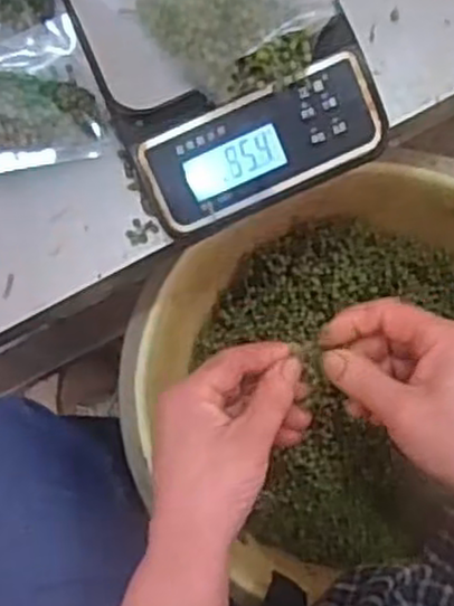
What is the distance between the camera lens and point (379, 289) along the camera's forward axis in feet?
2.234

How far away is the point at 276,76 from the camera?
1.564 feet

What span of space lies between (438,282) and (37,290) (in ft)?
1.153

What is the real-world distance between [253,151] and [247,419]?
0.566ft

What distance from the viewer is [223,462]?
413 millimetres

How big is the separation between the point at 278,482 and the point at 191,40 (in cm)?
36.7

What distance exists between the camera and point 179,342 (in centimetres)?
68.1

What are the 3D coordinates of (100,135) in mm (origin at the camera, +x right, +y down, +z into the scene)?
(-79, -103, 518)

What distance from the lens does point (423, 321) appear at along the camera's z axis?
16.93 inches

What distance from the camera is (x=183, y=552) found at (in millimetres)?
395

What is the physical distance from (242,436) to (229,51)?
0.681 feet

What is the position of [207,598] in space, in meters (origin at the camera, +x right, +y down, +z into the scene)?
(-0.010, 0.150, 0.396)

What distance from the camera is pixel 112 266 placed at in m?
0.521

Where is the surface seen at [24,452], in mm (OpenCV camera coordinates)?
(-117, 87, 463)

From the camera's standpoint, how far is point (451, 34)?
1.725 feet

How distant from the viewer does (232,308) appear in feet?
2.321

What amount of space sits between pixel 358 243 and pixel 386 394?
0.968 ft
